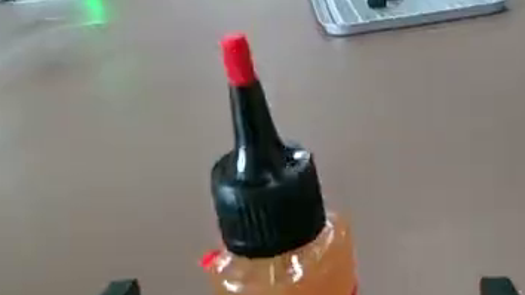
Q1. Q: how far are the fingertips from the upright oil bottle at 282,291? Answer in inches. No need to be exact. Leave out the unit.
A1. 2

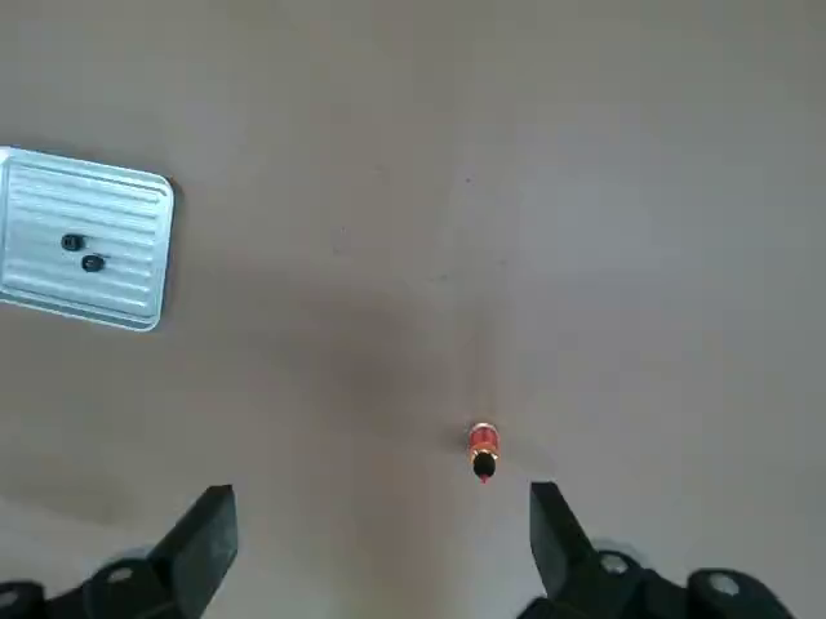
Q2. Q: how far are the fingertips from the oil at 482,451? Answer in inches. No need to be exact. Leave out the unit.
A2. 16

